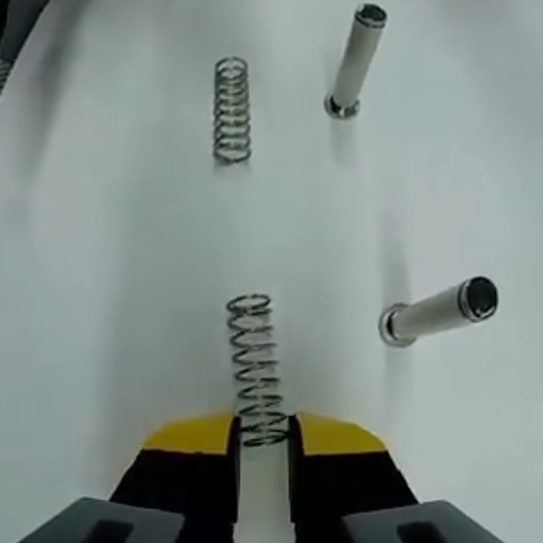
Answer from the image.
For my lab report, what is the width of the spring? About 15 mm.
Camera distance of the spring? About 133 mm.
